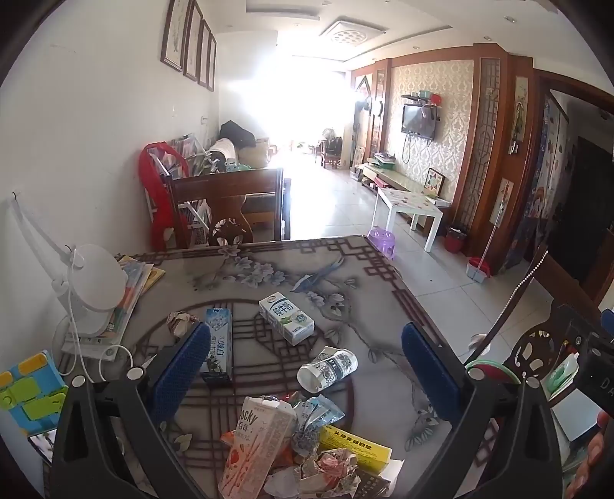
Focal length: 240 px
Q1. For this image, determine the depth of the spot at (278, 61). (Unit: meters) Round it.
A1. about 3.3m

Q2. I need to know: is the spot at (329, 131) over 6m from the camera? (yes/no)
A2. no

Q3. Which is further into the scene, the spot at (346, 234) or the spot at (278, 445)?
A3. the spot at (346, 234)

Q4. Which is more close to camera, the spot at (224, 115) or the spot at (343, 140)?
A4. the spot at (224, 115)

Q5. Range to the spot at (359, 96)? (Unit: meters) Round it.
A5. about 4.0m

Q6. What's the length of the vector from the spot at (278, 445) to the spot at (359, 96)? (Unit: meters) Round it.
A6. about 5.3m

